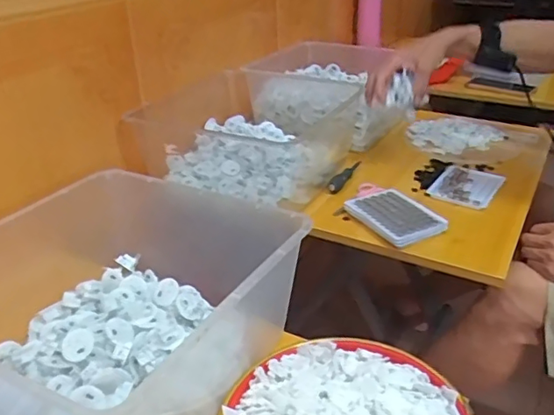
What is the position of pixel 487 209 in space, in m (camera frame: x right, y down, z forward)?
(0.327, 0.003, 0.837)

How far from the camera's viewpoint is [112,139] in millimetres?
861

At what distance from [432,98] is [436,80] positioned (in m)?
0.08

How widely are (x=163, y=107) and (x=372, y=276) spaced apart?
2.179 feet

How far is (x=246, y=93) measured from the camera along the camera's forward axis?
106.9 centimetres

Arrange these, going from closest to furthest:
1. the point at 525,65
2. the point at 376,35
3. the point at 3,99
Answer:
the point at 3,99 → the point at 525,65 → the point at 376,35

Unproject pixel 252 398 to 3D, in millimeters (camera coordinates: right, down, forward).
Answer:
(-23, 174, 493)

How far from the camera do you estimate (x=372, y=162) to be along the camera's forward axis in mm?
1010

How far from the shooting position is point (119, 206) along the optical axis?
2.278 ft

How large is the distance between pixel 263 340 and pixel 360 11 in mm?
1071

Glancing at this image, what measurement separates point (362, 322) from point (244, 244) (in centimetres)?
49.7

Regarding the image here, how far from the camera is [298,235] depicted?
0.54 metres

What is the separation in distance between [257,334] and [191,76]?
0.63m

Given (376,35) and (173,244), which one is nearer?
(173,244)

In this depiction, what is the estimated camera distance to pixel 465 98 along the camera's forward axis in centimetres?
133.0

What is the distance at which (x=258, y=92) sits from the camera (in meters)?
1.07

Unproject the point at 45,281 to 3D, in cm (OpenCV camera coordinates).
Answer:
(-28.2, 9.0, 66.6)

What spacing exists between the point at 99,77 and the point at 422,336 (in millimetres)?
949

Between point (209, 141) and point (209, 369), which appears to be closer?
point (209, 369)

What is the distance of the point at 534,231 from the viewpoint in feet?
2.58

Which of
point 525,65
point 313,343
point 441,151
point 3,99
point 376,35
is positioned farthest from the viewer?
point 376,35

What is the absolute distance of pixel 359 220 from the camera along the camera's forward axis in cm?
80.4

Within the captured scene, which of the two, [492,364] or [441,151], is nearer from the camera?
[492,364]
